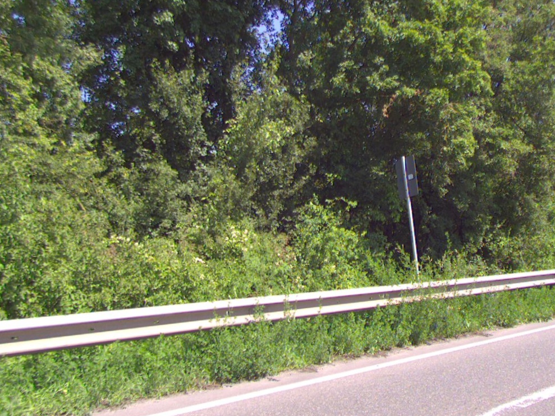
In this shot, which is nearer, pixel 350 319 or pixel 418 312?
pixel 350 319

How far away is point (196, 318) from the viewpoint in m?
5.86

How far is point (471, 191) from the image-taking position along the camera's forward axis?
15524 millimetres

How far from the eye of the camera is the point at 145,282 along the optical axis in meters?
8.02

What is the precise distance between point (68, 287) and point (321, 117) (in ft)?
22.6

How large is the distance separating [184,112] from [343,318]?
5559 mm

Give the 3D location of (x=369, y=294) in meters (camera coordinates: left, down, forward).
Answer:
(-1.27, 1.14, 7.61)

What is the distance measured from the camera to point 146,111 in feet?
38.3

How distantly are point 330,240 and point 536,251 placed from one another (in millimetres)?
8266

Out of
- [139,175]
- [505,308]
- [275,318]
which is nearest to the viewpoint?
[275,318]

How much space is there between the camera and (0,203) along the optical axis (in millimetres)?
6686

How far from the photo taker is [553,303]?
1075cm

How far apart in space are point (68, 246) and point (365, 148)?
25.4 ft

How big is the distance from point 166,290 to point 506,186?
12.1 m

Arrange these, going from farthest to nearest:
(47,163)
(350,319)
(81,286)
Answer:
(47,163) > (81,286) > (350,319)

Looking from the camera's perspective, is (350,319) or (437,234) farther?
(437,234)

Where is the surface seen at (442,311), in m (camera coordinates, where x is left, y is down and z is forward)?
(-2.38, 1.44, 7.95)

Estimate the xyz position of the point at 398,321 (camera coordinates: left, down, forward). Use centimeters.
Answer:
(-176, 159, 801)

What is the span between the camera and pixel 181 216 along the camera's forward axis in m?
11.3

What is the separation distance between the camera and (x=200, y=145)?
13592mm

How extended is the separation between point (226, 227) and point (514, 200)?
10.0 metres

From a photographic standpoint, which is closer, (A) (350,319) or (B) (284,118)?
(A) (350,319)

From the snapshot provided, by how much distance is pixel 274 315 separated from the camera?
650cm
